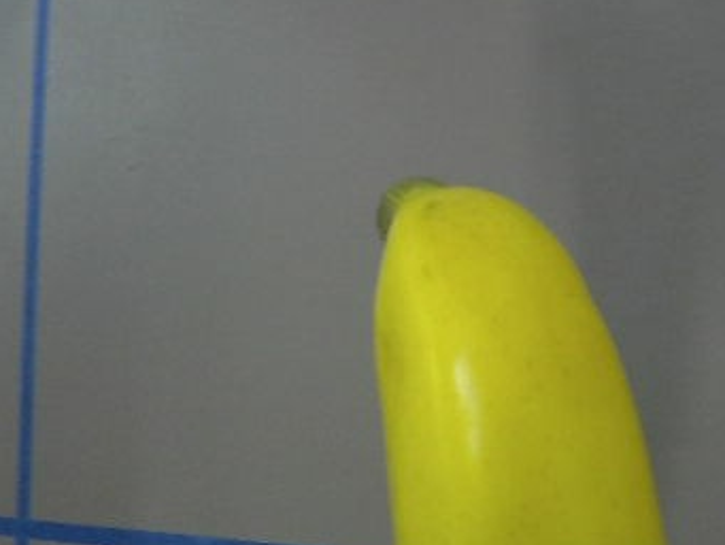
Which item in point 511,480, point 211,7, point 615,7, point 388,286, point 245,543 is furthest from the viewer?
point 211,7

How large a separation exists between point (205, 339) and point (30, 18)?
23.4 cm

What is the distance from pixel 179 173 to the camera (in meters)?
0.504

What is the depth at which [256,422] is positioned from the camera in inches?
18.11

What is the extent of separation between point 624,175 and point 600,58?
0.049 meters

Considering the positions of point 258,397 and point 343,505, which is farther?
point 258,397

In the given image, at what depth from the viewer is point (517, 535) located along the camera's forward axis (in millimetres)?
129

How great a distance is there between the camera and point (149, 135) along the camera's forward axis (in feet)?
1.701

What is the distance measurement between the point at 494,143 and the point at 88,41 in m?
0.261

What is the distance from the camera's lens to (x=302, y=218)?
1.501 feet

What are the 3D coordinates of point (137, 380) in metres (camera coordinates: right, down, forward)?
(-0.112, 0.054, 0.505)

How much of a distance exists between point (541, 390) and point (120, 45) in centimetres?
45.1

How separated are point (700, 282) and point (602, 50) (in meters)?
0.101

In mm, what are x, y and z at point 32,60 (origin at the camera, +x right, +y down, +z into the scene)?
(-186, -121, 576)

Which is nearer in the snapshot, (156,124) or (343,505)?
(343,505)

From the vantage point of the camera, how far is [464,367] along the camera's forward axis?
0.141 metres

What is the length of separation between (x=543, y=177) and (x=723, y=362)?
10.3 cm

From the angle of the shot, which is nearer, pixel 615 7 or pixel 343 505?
pixel 615 7

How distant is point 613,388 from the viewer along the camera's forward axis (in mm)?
143

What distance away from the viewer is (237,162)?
483 mm

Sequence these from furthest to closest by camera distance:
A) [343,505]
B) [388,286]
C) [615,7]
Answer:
[343,505], [615,7], [388,286]

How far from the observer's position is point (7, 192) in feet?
1.893

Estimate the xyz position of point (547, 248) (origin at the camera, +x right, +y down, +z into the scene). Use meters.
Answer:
(0.030, -0.004, 0.158)
